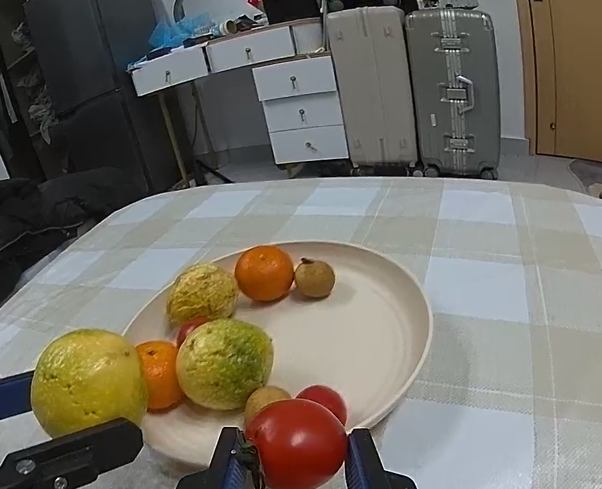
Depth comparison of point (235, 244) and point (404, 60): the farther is point (404, 60).
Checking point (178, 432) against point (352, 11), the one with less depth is point (178, 432).
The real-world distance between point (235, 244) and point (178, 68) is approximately 224 cm.
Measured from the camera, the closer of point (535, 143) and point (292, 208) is point (292, 208).
